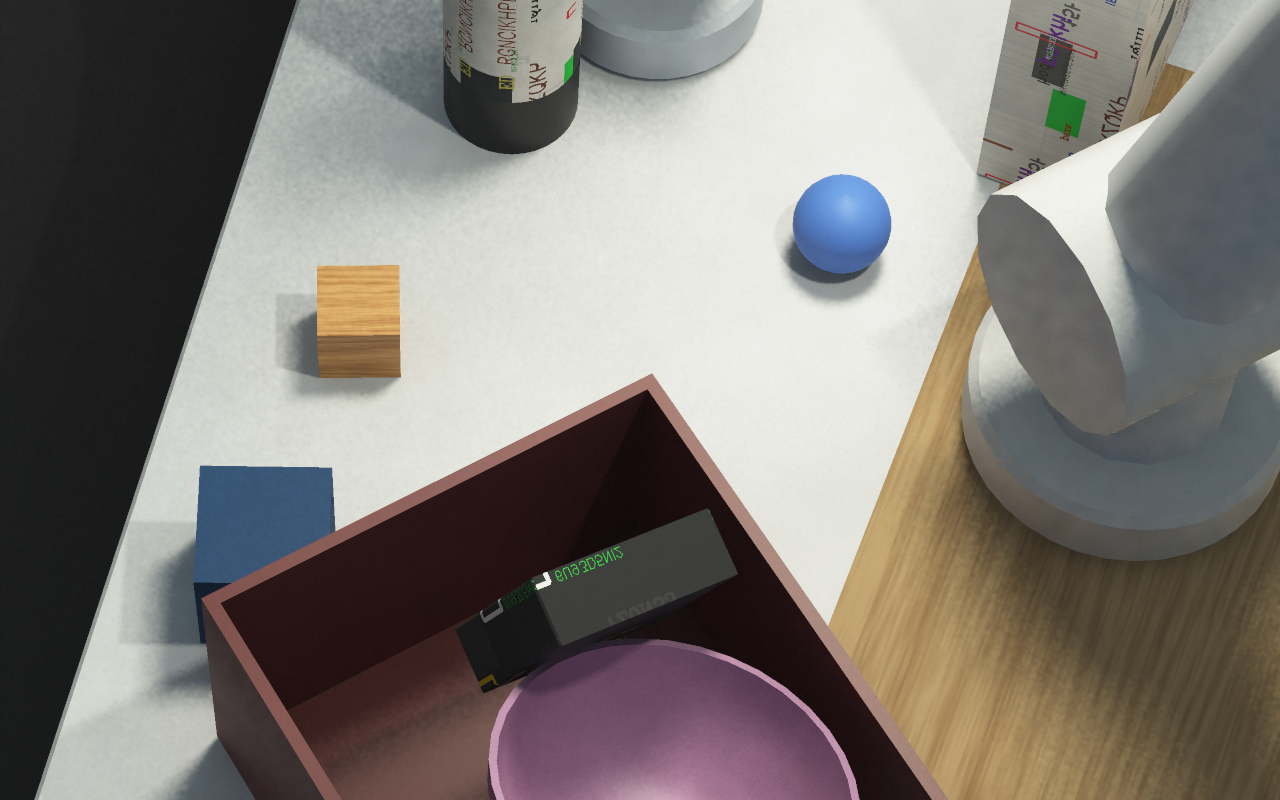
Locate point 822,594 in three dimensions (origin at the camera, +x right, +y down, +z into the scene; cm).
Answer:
(7.6, 8.1, 167.6)

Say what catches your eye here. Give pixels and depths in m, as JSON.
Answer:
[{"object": "box", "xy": [596, 599], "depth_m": 1.487}]

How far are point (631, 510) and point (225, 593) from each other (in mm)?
206

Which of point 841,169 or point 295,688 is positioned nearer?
point 295,688

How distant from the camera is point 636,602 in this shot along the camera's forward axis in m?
1.494

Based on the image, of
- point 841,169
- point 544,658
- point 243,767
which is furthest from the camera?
point 841,169

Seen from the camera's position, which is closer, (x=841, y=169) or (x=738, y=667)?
(x=738, y=667)

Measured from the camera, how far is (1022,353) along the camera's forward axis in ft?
5.363

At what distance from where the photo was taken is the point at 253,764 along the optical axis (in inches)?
62.44

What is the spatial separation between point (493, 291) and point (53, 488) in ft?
1.596

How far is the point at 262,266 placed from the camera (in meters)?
1.746

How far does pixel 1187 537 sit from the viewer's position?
5.489ft

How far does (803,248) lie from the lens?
1737 mm

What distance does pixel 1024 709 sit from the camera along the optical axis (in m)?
1.652

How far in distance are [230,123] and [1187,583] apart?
3.001ft

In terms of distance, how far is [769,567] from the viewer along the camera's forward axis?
1.546m

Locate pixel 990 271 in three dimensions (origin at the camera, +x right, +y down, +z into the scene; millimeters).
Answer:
(141, -52, 1628)

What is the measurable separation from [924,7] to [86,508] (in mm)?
649
